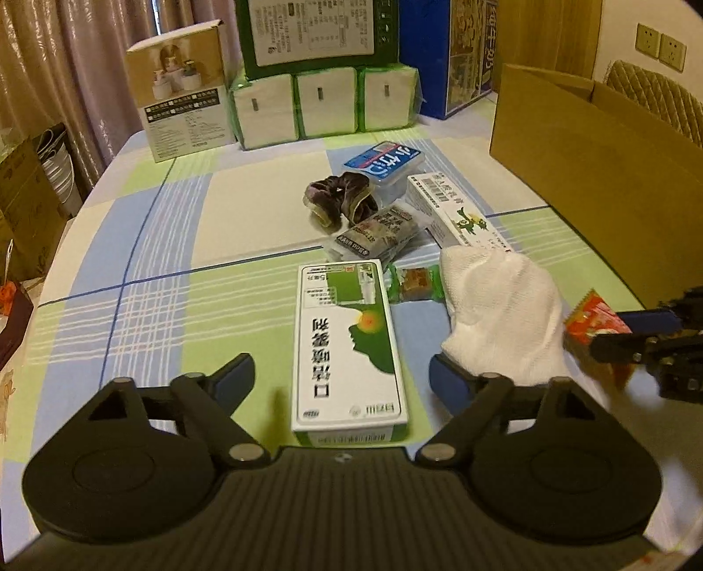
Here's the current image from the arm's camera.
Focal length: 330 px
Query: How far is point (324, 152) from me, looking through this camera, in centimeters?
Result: I'd estimate 39.7 cm.
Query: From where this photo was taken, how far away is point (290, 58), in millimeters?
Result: Depth: 340 mm.
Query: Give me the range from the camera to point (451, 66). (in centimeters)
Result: The camera is 40.9 cm from point (451, 66).
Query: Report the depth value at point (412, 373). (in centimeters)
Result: Roughly 19.6 cm.
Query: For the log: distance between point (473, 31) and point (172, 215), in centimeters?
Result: 55.4 cm or so.
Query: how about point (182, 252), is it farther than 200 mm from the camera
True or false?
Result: true
